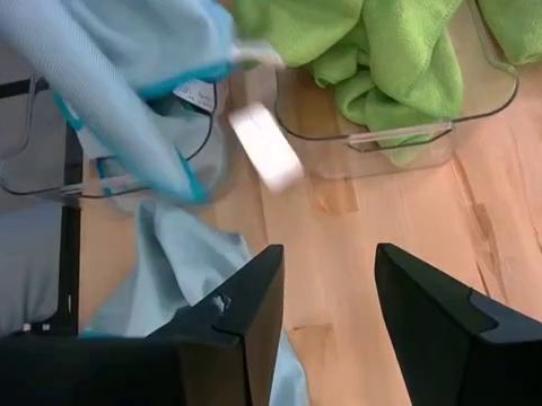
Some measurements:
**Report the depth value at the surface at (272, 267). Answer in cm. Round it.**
9 cm

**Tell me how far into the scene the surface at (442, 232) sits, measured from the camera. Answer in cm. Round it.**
31 cm

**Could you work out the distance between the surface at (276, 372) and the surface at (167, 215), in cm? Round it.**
15 cm

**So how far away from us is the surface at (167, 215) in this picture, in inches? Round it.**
11 in

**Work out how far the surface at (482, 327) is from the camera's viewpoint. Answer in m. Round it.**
0.06 m

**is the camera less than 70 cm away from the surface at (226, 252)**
Yes

